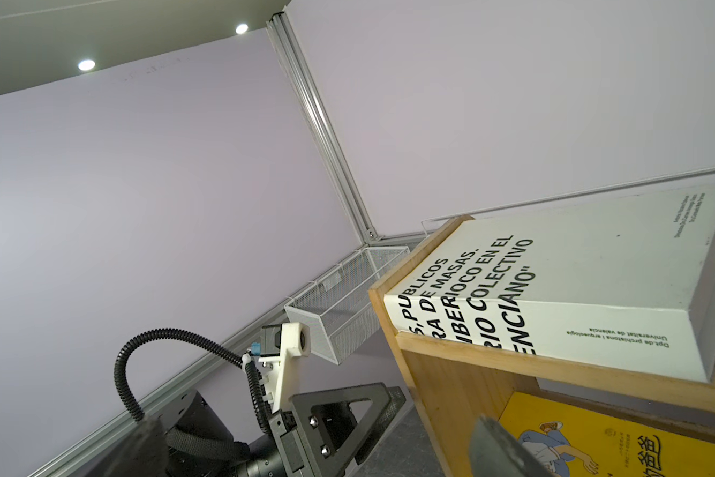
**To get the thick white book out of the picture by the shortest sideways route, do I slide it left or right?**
right

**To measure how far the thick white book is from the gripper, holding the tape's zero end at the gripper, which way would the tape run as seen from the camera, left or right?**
right

